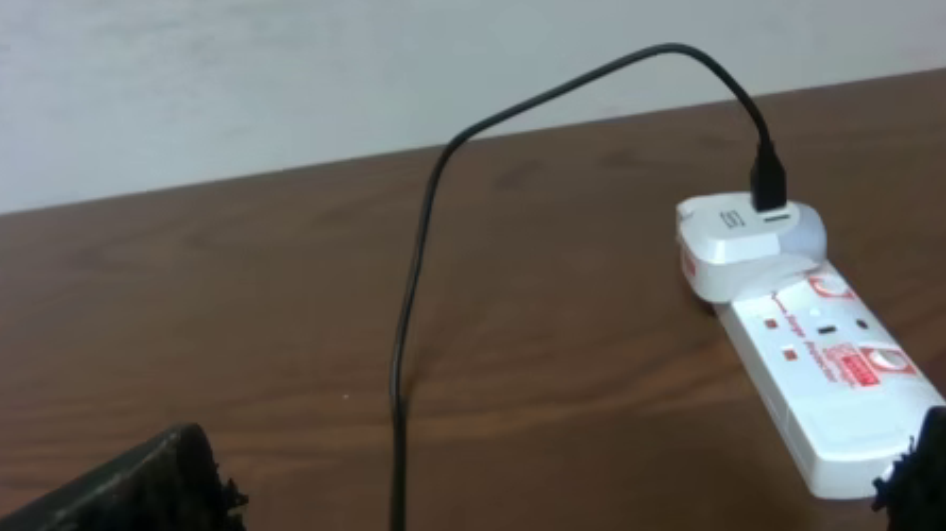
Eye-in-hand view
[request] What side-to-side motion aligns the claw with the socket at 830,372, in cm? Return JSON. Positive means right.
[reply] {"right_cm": 11.8}
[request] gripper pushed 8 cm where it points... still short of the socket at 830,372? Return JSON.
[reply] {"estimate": true}
